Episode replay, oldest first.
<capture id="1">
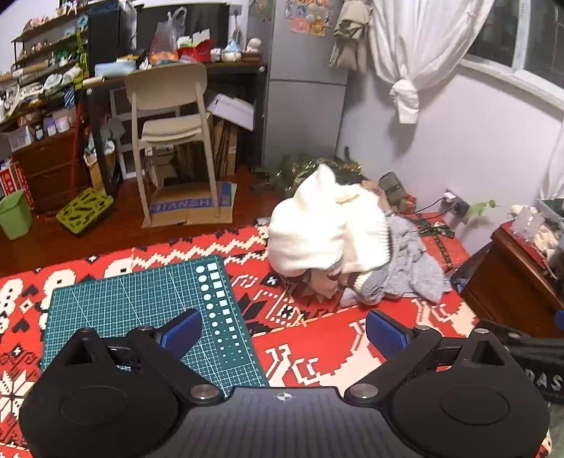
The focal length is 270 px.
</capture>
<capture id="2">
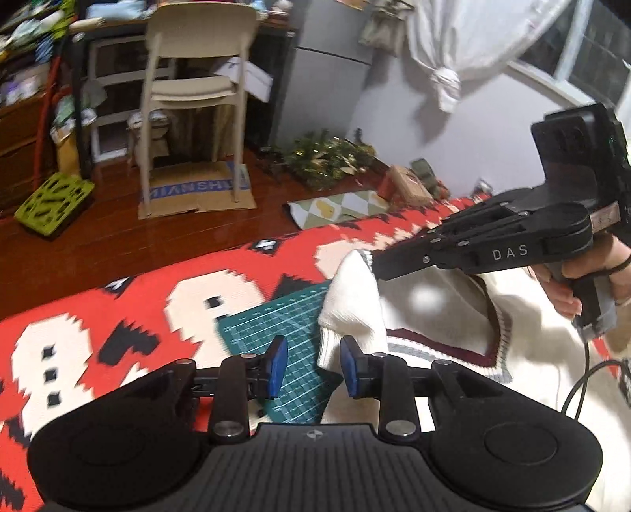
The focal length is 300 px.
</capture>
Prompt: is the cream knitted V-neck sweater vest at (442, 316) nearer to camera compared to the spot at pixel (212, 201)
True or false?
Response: true

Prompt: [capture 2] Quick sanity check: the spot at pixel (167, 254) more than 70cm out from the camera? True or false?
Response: true

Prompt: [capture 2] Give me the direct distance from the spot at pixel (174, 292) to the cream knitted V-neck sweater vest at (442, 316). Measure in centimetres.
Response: 20.7cm

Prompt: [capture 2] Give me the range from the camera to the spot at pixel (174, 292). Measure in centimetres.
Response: Maybe 19.3cm.

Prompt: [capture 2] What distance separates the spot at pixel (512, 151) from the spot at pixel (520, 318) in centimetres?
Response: They're about 121.1cm apart.

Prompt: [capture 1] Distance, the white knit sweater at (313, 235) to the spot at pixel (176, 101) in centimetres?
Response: Best guess: 95.9cm.

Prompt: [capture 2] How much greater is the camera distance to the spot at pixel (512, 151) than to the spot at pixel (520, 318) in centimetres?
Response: Looks like 79.4cm.

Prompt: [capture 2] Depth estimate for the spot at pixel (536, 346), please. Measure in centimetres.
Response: Estimated at 23.4cm.

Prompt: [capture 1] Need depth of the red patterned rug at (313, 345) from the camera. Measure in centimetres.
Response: Maybe 30.3cm.

